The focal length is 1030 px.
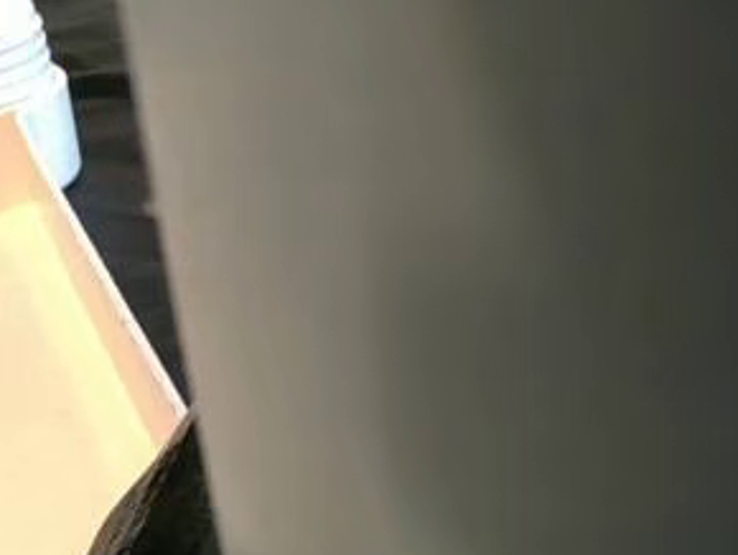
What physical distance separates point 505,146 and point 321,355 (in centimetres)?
1.5

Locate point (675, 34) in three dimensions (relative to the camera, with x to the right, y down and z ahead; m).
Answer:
(0.013, -0.010, 0.043)

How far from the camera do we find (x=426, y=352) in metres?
0.051

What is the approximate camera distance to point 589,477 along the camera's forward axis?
53 mm

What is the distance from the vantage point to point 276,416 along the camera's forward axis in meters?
0.058

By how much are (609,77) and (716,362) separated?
0.015 metres

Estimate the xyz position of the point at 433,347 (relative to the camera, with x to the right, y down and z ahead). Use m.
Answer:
(0.003, 0.003, 0.051)

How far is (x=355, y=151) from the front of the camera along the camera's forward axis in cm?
4.8

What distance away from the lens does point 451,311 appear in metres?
0.050

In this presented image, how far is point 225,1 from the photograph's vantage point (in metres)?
0.047

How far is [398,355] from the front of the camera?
0.171 feet

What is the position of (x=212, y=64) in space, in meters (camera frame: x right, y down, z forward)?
(-0.007, -0.010, 0.050)

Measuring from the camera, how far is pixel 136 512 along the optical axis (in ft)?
0.235

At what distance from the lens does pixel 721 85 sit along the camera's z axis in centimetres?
4.3
